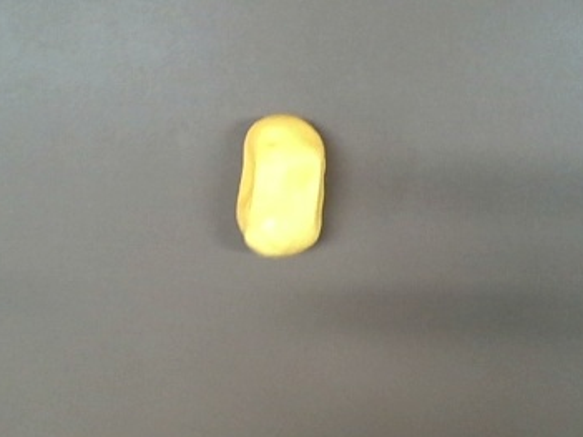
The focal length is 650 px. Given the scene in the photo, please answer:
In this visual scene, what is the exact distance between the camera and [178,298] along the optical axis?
461 mm

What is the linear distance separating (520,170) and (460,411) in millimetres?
182

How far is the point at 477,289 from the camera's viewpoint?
18.03 inches

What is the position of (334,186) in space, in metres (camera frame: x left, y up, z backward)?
(-0.030, 0.021, -0.448)

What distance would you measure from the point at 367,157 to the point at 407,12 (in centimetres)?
9.7

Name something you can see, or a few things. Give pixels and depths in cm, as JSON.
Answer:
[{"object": "potato", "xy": [288, 186], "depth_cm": 40.4}]

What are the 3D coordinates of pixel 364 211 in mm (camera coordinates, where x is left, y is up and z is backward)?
(-51, 4, -451)

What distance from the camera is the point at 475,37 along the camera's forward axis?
431 mm

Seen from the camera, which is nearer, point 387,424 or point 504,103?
point 504,103

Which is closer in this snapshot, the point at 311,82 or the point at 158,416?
the point at 311,82

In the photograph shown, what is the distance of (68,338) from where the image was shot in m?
0.467

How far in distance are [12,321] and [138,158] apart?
0.505ft

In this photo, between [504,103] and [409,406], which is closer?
[504,103]

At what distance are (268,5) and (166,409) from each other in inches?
11.66

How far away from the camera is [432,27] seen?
0.430 metres

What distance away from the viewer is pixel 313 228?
1.352ft

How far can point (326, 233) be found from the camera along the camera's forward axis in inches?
17.86

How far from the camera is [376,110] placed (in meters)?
0.440
